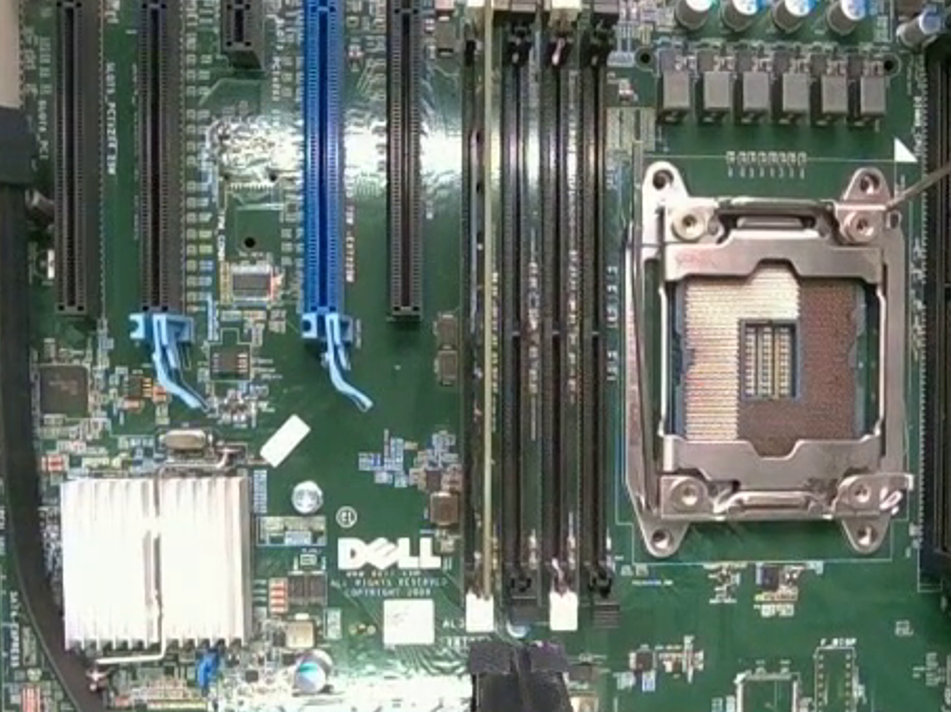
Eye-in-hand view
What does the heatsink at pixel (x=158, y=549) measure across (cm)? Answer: About 4.5 cm
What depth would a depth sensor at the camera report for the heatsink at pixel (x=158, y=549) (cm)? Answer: About 20.4 cm
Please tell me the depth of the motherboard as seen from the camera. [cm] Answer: About 20.9 cm
